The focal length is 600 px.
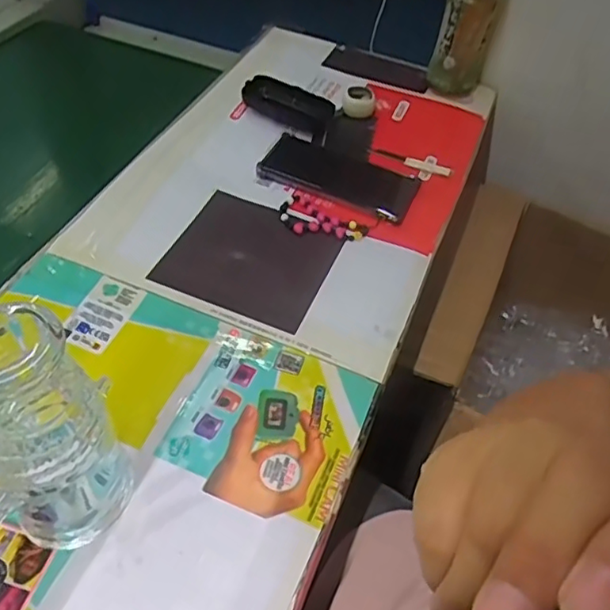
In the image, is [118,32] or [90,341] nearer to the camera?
[90,341]

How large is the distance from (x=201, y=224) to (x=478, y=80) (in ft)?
1.482

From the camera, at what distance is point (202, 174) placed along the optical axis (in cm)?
66.1

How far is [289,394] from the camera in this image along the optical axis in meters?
0.477

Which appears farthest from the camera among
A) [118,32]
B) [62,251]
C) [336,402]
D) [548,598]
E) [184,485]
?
[118,32]

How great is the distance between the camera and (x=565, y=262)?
87.5 centimetres

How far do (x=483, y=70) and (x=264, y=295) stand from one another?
1.545 ft

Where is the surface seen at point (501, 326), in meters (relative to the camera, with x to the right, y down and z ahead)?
(0.308, 0.034, 0.936)

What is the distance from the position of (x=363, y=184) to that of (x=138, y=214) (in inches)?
9.72

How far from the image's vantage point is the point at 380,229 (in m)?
0.608

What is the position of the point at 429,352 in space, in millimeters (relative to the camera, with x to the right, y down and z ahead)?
(136, 52, 653)

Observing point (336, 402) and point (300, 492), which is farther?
point (336, 402)

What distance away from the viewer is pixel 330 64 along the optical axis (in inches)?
31.80

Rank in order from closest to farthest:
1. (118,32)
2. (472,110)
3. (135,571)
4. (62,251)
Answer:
(135,571) → (62,251) → (472,110) → (118,32)

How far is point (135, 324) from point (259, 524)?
0.202 m

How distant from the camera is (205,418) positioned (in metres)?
0.457

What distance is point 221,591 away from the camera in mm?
380

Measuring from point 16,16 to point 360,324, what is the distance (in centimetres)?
68.7

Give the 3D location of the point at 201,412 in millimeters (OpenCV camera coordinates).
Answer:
(-80, 83, 460)

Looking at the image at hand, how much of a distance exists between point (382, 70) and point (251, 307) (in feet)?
1.472

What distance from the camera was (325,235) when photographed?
0.595 m

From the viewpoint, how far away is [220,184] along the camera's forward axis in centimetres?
65.0

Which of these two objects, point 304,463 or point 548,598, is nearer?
point 548,598
